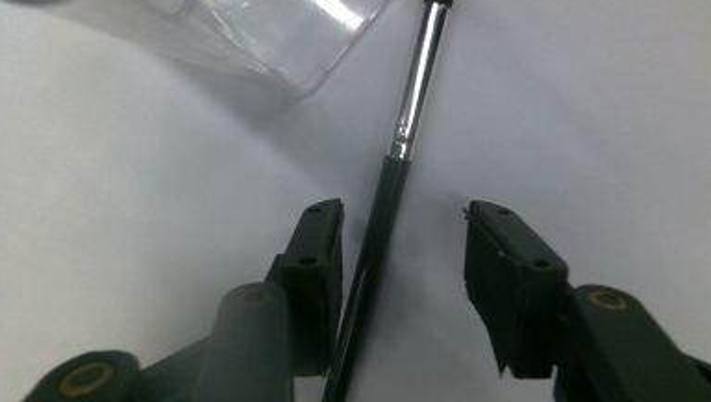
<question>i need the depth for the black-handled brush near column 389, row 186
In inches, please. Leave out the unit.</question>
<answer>4.4</answer>
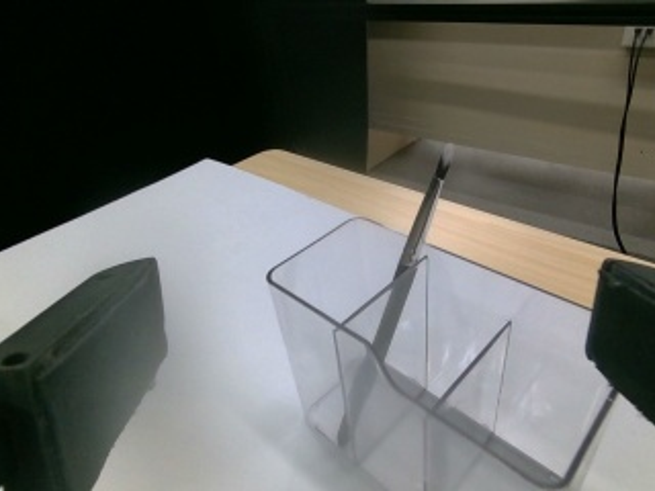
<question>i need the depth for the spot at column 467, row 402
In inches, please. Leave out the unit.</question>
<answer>6.7</answer>
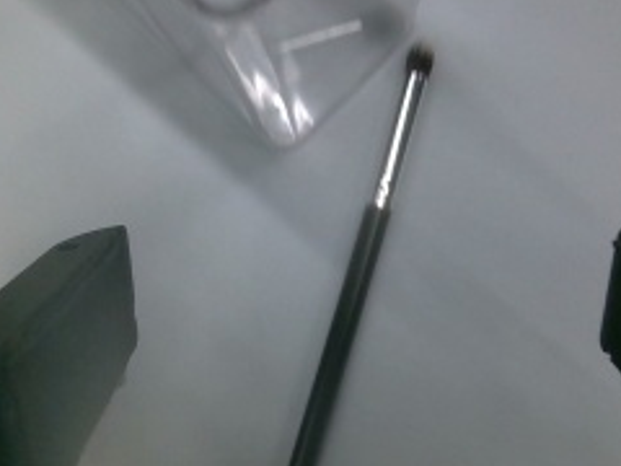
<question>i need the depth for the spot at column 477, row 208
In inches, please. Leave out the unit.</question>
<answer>6.4</answer>
